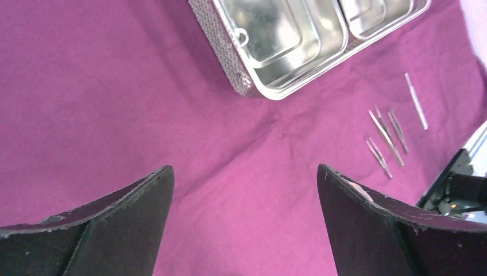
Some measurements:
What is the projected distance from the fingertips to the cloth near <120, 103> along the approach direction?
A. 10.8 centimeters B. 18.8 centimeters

A

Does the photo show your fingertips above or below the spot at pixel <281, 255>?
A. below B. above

B

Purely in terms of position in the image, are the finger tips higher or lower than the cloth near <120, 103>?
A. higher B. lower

B

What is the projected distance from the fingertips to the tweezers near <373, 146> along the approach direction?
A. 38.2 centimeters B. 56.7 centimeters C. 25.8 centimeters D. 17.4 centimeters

D

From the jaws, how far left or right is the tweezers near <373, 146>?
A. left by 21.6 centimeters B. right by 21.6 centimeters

B

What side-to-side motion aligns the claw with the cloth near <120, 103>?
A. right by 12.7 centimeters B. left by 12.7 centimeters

B

